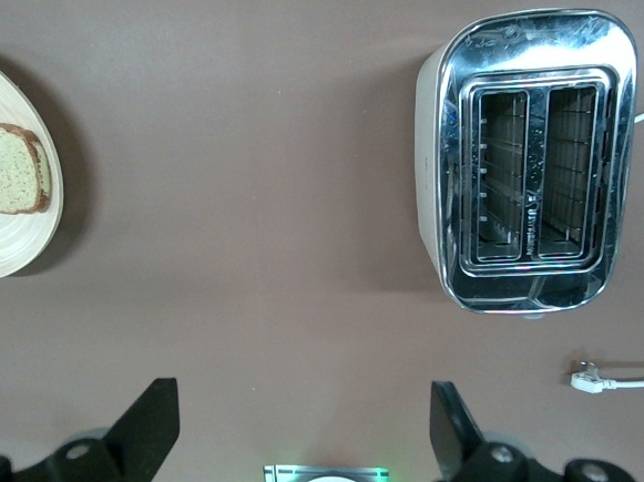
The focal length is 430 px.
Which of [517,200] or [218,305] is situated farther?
[218,305]

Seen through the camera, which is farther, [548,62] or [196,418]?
[196,418]

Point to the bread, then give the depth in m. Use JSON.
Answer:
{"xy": [12, 166], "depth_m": 0.521}

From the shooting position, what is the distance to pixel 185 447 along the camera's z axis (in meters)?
0.687

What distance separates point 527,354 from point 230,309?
0.420 m

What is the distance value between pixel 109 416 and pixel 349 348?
1.306ft

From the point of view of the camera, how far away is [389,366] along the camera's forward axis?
0.613 metres

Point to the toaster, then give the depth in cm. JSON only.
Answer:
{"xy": [533, 161], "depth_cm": 34.0}

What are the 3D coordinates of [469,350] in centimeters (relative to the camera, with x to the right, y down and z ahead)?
(20.7, 15.4, 59.5)

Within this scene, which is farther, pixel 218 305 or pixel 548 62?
pixel 218 305

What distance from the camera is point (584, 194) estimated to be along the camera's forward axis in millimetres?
350

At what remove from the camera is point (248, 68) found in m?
0.509

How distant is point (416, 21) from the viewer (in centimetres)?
47.9

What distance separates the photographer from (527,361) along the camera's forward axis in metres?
0.593

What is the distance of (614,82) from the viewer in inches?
12.40

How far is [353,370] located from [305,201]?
0.257 m

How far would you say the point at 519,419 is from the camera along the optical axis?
0.622 m

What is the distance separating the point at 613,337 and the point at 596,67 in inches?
16.32

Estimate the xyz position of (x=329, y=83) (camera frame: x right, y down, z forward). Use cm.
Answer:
(0.9, -18.7, 50.6)
